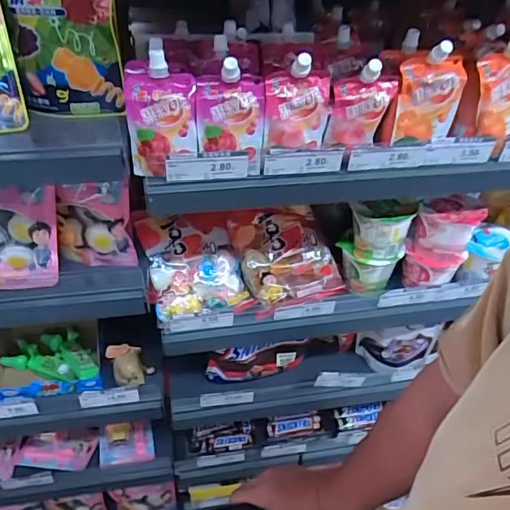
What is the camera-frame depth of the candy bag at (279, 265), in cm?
82.9
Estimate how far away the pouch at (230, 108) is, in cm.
57.5
